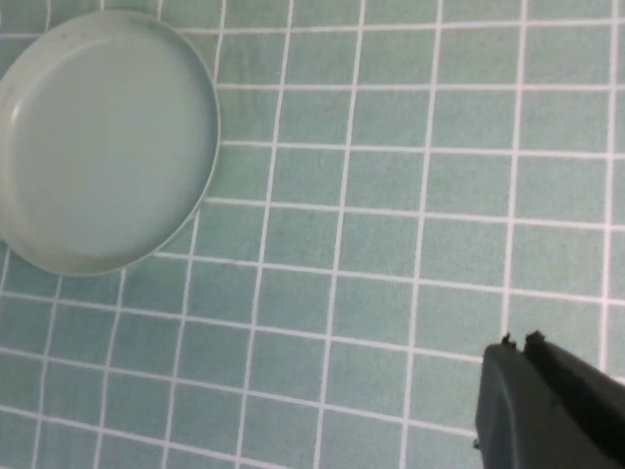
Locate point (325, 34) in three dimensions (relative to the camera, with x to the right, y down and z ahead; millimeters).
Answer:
(9, -137, 409)

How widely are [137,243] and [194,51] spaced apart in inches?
5.45

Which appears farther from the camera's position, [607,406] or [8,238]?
[8,238]

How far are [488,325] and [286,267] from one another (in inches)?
5.07

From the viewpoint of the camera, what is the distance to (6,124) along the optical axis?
1.466ft

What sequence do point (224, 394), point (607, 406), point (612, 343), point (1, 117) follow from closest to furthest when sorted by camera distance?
point (607, 406) → point (612, 343) → point (224, 394) → point (1, 117)

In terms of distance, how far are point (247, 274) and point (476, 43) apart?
20.7cm

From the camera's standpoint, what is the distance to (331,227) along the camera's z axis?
382 millimetres

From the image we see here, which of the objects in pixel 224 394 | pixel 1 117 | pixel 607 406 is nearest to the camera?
pixel 607 406

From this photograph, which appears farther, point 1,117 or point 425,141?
point 1,117

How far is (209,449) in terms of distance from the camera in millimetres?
376

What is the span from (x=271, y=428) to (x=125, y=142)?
0.729ft

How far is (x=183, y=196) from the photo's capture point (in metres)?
0.401

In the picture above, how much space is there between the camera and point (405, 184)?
37.4cm

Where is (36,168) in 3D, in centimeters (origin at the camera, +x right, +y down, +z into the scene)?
(-20.7, -5.0, 43.7)

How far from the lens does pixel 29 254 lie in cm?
41.6

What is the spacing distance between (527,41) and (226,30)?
206mm

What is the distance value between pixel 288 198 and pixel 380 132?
7.4 cm

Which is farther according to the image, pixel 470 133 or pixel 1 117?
pixel 1 117

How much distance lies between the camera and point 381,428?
350mm

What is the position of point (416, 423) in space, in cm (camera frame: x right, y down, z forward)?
(6.1, 11.0, 34.5)

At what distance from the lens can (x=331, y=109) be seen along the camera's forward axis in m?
0.397

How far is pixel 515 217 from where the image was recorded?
13.84 inches
